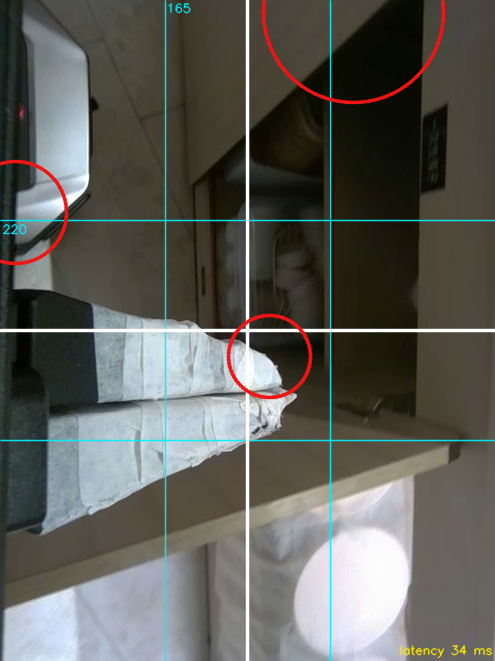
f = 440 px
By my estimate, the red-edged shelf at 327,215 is 74.3 cm from the camera.
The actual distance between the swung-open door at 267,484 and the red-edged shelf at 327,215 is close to 52.2 cm.
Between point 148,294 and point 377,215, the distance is 59.2 cm.
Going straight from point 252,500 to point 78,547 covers 12.0 cm.
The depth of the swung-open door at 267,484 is 33.5 cm.
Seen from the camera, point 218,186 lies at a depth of 104.7 cm.
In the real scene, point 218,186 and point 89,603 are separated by 113.3 cm, point to point.
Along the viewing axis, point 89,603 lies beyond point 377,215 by 39.0 cm.
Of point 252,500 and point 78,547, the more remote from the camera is point 252,500.
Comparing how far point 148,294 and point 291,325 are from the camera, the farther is point 148,294.
